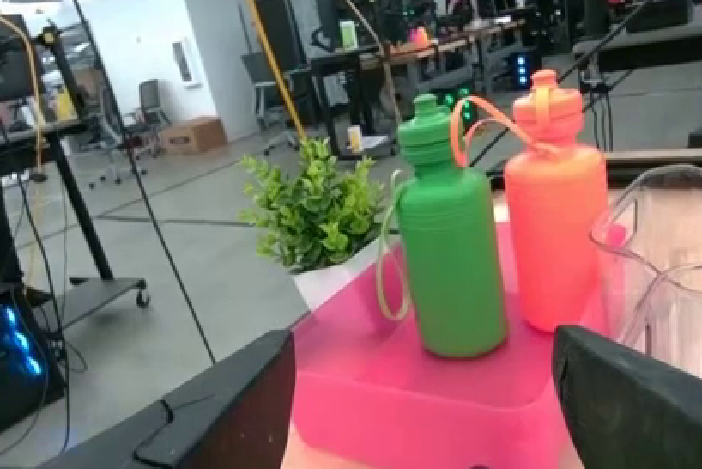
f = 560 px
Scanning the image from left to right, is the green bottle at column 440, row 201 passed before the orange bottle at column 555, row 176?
yes
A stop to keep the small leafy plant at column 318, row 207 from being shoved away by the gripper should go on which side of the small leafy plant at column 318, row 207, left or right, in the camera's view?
left
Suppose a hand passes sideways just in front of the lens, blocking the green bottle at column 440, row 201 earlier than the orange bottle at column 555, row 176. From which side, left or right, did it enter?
left
